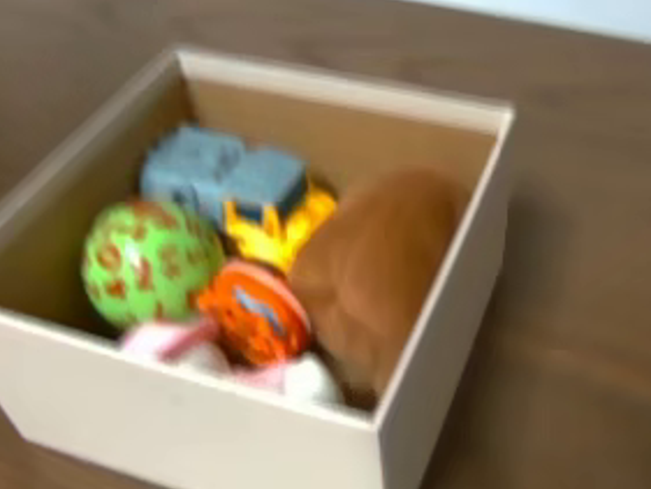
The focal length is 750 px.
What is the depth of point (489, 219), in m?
0.34
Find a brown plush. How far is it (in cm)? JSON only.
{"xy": [367, 263], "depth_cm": 32.1}
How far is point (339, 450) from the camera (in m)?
0.25
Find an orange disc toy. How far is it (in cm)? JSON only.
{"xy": [249, 300], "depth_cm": 33.0}
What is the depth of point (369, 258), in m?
0.32
